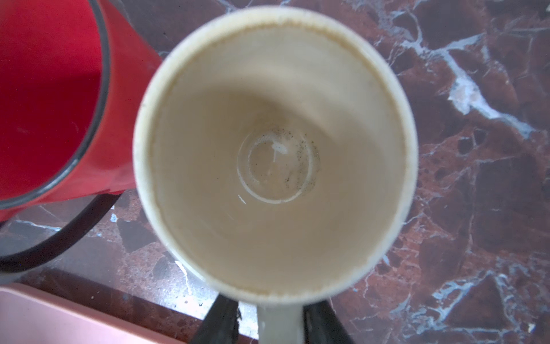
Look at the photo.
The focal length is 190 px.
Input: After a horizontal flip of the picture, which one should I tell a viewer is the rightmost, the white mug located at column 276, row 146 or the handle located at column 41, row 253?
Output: the handle
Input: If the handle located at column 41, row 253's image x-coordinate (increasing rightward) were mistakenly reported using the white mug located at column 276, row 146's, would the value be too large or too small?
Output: too large
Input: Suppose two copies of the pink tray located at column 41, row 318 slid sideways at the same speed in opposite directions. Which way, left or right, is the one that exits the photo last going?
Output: right
